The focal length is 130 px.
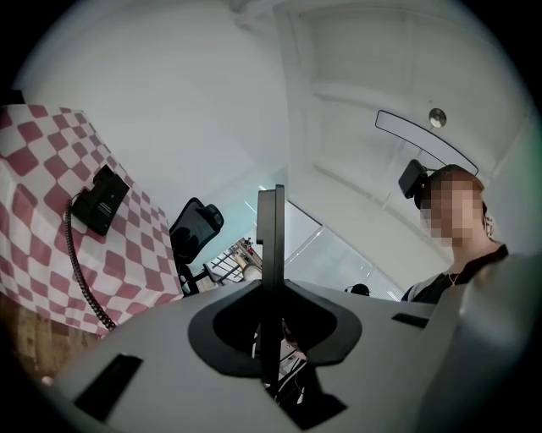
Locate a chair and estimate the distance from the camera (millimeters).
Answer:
(195,227), 1156 millimeters

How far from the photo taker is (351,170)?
6.554 feet

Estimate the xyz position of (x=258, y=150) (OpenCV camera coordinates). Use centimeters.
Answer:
(-17.8, -88.0, 154.0)

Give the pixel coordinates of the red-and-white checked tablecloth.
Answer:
(42,169)

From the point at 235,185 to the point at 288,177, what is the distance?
1.031 meters

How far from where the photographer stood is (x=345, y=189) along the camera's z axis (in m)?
2.269

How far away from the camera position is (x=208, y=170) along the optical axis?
128.2cm

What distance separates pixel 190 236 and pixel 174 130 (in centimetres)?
100.7

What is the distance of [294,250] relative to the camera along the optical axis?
6.709 feet

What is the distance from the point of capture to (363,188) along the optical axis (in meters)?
1.981

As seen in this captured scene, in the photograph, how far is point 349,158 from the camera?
6.272 feet

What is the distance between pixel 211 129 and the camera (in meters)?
1.046

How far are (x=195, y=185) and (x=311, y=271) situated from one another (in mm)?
1915

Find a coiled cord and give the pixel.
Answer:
(77,267)

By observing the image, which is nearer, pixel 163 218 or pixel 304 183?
pixel 163 218

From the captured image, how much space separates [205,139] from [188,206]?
69.1cm

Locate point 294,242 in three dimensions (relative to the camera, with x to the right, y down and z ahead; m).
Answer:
(0.372, 0.407, 2.143)

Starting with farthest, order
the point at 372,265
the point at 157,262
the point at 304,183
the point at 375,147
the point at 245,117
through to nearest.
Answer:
the point at 304,183 > the point at 372,265 > the point at 375,147 > the point at 245,117 > the point at 157,262

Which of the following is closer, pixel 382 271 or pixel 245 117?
pixel 245 117

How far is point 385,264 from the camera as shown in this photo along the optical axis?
5.217 feet
